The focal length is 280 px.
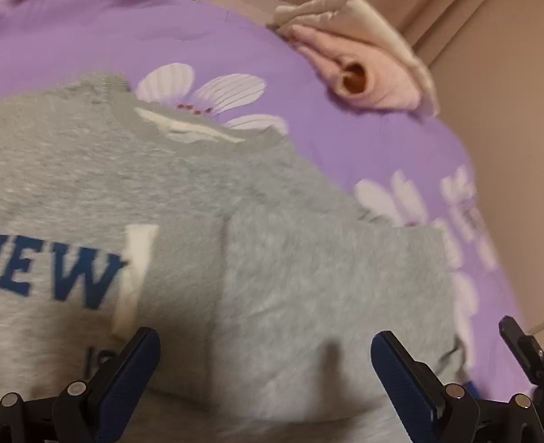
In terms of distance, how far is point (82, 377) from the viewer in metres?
0.078

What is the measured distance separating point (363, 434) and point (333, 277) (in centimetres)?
9.2

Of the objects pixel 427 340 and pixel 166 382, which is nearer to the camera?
pixel 166 382

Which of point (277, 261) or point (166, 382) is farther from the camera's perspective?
point (277, 261)

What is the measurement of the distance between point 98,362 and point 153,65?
0.891 ft

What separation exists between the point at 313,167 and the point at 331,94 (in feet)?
0.490

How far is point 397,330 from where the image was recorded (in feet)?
0.513

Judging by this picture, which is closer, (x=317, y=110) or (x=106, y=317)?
(x=106, y=317)

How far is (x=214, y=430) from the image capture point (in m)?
0.087

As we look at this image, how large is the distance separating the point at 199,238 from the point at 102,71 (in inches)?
8.26

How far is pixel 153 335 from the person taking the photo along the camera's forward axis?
0.094 m

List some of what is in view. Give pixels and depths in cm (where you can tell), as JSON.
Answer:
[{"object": "grey T-shirt", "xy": [187, 227], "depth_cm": 14.8}, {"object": "purple flowered bedsheet", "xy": [43, 39]}]

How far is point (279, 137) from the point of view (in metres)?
0.256

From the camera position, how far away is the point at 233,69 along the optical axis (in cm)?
27.5

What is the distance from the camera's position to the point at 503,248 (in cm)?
73.8

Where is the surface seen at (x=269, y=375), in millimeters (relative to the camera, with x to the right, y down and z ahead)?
(-1, 68, 110)

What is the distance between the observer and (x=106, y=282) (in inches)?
4.28

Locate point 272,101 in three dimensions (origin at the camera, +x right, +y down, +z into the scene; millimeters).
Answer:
(1, -128, 275)
